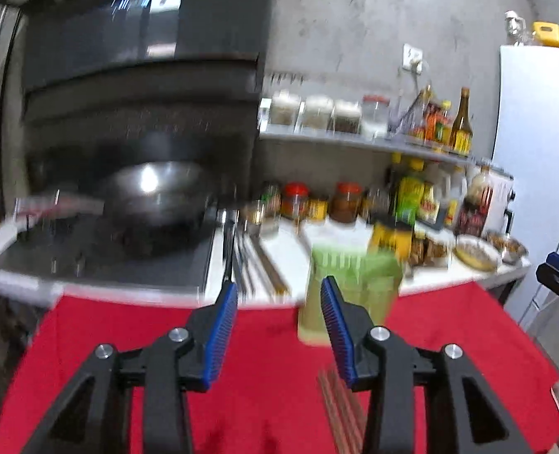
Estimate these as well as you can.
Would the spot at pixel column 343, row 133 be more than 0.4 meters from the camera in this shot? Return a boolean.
True
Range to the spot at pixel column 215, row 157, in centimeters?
75.2 centimeters.
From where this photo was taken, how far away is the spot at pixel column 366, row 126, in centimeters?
68.5 centimeters.
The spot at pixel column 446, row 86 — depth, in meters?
0.728 meters.
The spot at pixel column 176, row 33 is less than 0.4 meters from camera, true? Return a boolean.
False
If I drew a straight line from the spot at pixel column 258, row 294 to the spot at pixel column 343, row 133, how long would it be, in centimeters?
49.5 centimeters.
